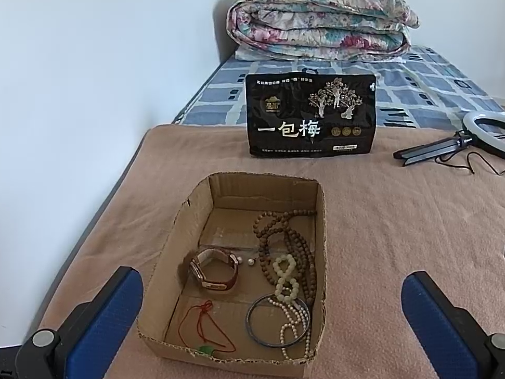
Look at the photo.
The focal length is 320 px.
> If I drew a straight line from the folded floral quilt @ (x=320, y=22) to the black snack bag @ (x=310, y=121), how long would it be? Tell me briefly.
Straight line: 28.8 inches.
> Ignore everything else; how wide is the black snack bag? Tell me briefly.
Best guess: 6.0 inches.
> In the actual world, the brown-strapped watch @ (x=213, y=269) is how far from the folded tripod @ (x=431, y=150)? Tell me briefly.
18.1 inches
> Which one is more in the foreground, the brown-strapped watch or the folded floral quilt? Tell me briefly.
the brown-strapped watch
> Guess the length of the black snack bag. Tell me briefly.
Probably 9.3 inches.
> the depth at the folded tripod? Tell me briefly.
It's about 22.4 inches away.
